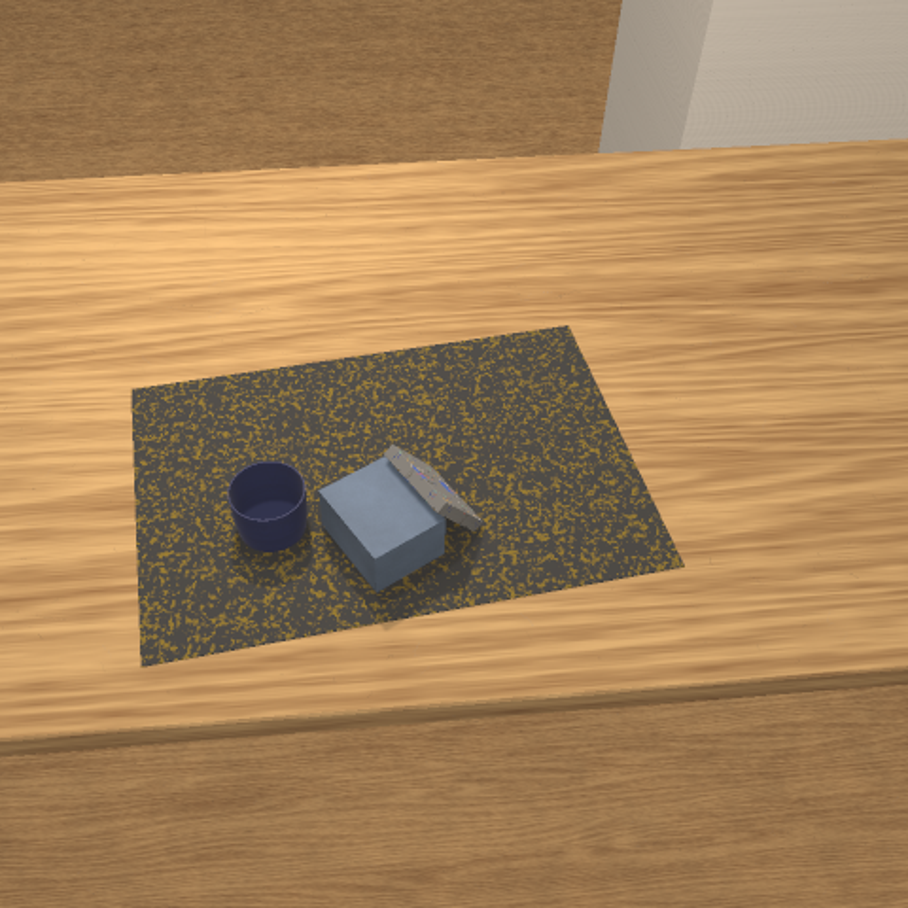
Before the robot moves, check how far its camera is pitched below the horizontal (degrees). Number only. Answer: 48
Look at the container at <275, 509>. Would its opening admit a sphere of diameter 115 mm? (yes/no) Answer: no
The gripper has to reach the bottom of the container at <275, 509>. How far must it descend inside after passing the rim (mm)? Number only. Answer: 45
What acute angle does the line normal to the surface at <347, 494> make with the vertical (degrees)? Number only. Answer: 0
